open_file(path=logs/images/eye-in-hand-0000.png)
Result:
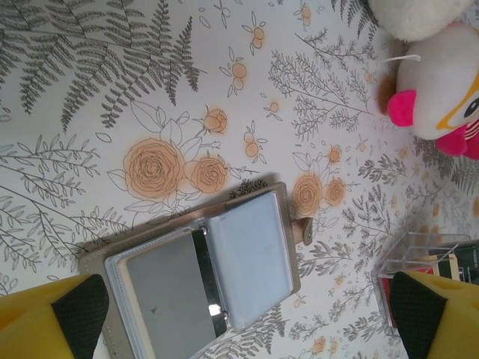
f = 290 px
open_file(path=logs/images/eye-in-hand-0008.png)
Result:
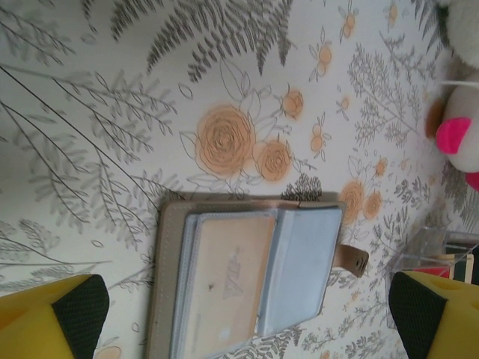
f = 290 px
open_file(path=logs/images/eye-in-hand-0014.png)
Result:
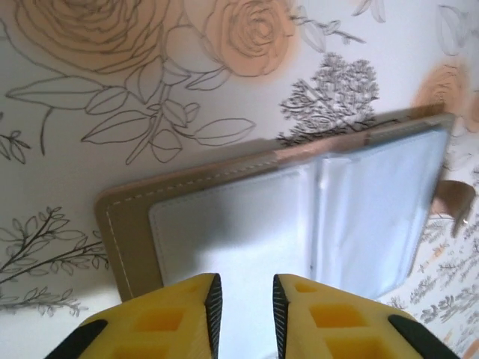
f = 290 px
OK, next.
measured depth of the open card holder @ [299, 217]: 114 millimetres
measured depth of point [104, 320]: 63 millimetres
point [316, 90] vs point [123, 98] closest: Point [123, 98]
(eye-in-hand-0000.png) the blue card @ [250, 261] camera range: 228 millimetres
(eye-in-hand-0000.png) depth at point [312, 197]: 280 millimetres
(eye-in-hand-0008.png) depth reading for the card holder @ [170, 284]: 153 millimetres
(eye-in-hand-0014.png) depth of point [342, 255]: 135 millimetres
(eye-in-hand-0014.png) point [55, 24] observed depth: 64 millimetres
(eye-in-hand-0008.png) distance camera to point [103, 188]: 132 millimetres
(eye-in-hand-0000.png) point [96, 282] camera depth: 88 millimetres
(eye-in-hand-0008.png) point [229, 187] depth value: 175 millimetres
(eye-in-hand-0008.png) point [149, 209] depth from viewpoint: 147 millimetres
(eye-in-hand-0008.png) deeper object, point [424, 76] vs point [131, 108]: Point [424, 76]
